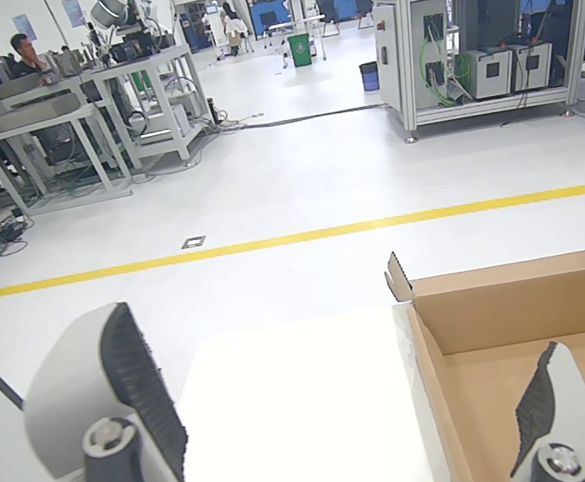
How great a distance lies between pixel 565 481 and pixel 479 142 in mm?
3036

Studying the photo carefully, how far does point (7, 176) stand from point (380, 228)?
10.517 ft

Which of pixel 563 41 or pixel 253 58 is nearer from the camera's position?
pixel 563 41

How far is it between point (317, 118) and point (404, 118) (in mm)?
1169

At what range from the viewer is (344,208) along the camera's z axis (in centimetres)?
237.5

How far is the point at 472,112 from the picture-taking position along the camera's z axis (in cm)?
296.8

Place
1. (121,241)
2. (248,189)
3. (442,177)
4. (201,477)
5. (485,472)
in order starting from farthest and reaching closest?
1. (248,189)
2. (121,241)
3. (442,177)
4. (201,477)
5. (485,472)

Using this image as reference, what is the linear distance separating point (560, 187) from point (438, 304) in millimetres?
2103

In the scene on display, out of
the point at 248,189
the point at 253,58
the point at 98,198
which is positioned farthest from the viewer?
the point at 253,58

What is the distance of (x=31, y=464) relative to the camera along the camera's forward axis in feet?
1.756

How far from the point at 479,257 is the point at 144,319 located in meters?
1.520

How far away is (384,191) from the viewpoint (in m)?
2.445

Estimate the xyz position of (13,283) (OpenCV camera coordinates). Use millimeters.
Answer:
(-1697, 256, 2570)

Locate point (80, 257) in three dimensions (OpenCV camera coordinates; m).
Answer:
(-1.313, 0.110, 2.651)

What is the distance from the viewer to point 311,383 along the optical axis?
1.296ft

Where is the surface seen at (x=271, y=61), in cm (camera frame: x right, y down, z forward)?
(-27.8, -254.8, 642.9)

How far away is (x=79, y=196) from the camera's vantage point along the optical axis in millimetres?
3704

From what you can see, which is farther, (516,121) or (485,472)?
(516,121)

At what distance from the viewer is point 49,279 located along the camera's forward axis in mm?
2486

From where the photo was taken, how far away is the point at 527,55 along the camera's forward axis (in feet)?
9.391

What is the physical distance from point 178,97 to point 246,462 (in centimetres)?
403.5

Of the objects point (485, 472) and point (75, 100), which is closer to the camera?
point (485, 472)

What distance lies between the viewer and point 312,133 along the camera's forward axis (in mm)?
3687
